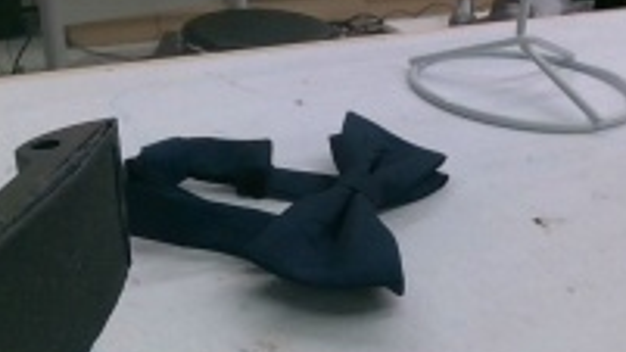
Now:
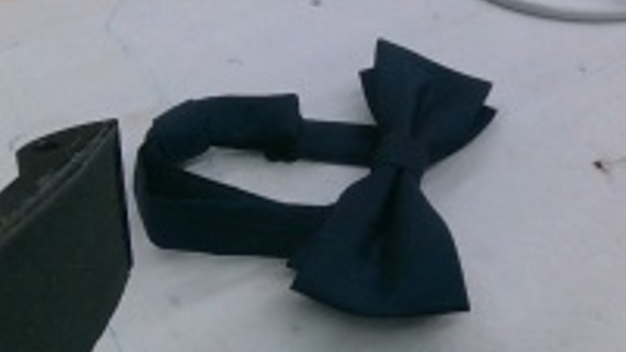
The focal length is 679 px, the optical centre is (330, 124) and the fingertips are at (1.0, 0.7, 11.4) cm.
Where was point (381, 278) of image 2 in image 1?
[329, 258]
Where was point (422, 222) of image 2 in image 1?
[369, 225]
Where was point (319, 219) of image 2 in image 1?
[278, 217]
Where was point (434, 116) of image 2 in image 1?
[390, 165]
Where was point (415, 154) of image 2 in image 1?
[370, 183]
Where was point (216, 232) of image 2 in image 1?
[184, 223]
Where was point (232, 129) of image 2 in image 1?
[209, 163]
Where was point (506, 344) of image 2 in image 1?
[438, 333]
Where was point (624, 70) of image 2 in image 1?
[567, 162]
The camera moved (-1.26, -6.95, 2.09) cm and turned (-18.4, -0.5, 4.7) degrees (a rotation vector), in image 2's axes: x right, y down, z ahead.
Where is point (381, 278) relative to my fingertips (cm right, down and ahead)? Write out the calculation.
In image 1: (329, 258)
Lens distortion: small
With the camera's turn undone = (329, 258) rotated by (18.4, 0.5, -4.7) degrees = (337, 37)
Parallax in y = 37 - 278 = -241 px
Pixels from centre = 37 - 124 = -87 px
Depth = (focal length * move down - pixels from centre * move ahead) / parallax = (679 * (-6.95) - (-87) * 2.09) / (-241) = (-4719.05 - (-181.83)) / (-241) = -4537.22 / (-241) = 18.8 cm
Right of the camera = (x - centre x) * depth / focal length = (381 - 330) * 18.8 / 679 = 1.4 cm
Down from the camera = (y - centre y) * depth / focal length = (278 - 124) * 18.8 / 679 = 4.3 cm
Offset = (right, down, depth) - fingertips = (1.4, 4.3, 18.8) - (1.0, 0.7, 11.4) = (0.4, 3.6, 7.4) cm
Between the fingers? no
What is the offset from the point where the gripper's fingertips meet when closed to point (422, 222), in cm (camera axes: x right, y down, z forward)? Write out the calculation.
In image 1: (369, 225)
Lens distortion: small
With the camera's turn undone = (369, 225) rotated by (18.4, 0.5, -4.7) degrees = (374, 1)
Parallax in y = 1 - 222 = -221 px
Pixels from centre = 1 - 124 = -123 px
Depth = (focal length * move down - pixels from centre * move ahead) / parallax = (679 * (-6.95) - (-123) * 2.09) / (-221) = (-4719.05 - (-257.07)) / (-221) = -4461.98 / (-221) = 20.2 cm
Right of the camera = (x - centre x) * depth / focal length = (422 - 330) * 20.2 / 679 = 2.7 cm
Down from the camera = (y - centre y) * depth / focal length = (222 - 124) * 20.2 / 679 = 2.9 cm
Offset = (right, down, depth) - fingertips = (2.7, 2.9, 20.2) - (1.0, 0.7, 11.4) = (1.7, 2.2, 8.8) cm
Between the fingers? no
